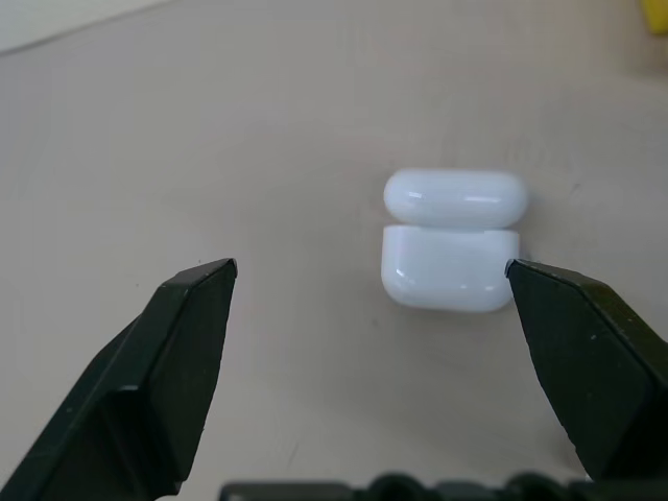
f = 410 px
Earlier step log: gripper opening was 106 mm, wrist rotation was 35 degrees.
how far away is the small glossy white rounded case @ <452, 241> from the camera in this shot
14.6 centimetres
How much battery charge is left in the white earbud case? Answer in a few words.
Can't tell from the photo.
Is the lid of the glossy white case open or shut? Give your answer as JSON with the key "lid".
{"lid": "open"}
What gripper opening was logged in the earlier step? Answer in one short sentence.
The logged gripper opening was 106 mm.
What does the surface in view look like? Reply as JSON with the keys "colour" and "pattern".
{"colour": "light grey-beige", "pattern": "plain"}
